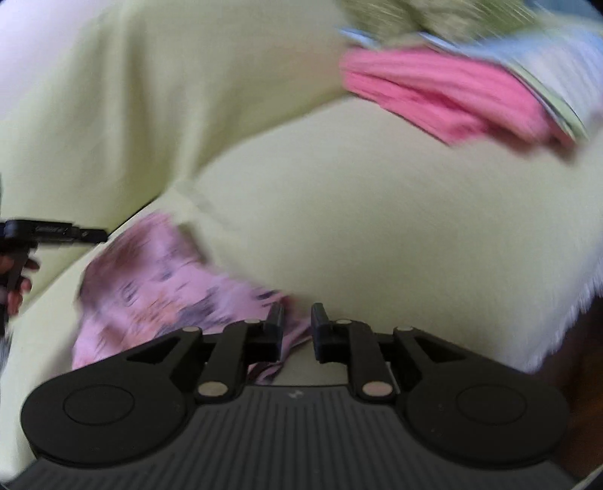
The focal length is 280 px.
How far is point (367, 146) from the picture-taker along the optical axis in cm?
39.1

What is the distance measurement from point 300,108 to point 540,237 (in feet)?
1.546

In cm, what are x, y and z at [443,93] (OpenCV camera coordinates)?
(19.2, -19.5, 29.8)

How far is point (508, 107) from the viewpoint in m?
0.220

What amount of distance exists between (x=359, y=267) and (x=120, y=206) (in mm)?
527

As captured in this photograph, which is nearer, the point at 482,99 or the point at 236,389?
the point at 236,389

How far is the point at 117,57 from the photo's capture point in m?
0.363

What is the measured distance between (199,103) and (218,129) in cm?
6.4

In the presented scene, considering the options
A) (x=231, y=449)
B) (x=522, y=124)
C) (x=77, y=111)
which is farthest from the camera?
(x=77, y=111)

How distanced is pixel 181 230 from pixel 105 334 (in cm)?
21.7

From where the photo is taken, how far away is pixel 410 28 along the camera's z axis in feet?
1.200

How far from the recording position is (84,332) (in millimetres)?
275

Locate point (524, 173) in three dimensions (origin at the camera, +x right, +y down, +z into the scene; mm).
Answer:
(253, -77, 233)

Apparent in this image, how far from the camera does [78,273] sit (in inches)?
20.36

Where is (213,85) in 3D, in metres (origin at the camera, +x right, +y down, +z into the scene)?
(-0.149, -0.285, 0.445)

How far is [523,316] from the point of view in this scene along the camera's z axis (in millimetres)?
154

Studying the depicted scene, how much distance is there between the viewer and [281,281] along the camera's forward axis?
10.64 inches

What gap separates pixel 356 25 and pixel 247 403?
61.1 cm

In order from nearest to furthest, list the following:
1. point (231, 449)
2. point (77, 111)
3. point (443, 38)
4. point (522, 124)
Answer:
point (231, 449) < point (522, 124) < point (443, 38) < point (77, 111)

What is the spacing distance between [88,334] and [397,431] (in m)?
0.368

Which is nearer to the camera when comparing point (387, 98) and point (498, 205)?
point (498, 205)

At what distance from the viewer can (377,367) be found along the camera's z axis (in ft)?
0.217

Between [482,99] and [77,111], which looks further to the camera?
[77,111]
